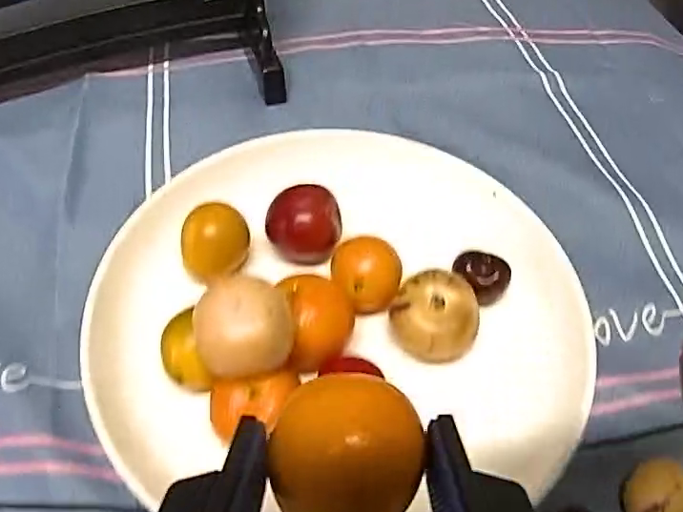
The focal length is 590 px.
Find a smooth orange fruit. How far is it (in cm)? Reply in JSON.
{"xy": [344, 473], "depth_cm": 10.7}
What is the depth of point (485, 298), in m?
0.301
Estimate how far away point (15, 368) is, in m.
0.274
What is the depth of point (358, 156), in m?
0.349
